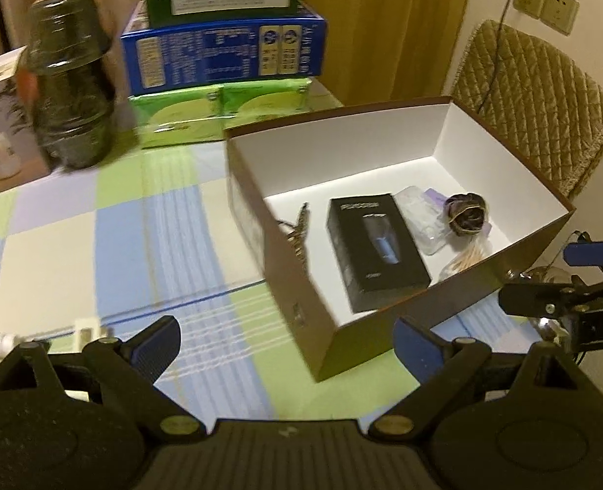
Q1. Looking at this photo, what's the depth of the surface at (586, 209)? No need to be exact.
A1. 65 centimetres

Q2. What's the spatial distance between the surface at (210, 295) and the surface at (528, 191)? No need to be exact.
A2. 41 centimetres

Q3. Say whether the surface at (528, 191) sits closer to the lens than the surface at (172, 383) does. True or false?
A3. false

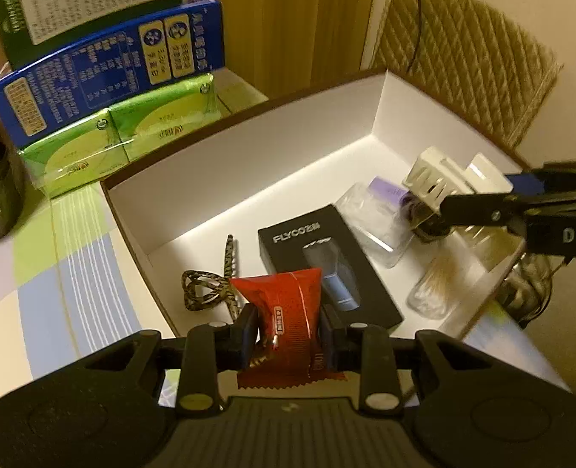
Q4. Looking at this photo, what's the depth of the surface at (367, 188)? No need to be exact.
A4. 33 centimetres

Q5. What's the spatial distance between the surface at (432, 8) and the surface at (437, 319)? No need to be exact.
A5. 63 centimetres

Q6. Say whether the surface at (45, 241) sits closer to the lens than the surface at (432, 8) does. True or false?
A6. true

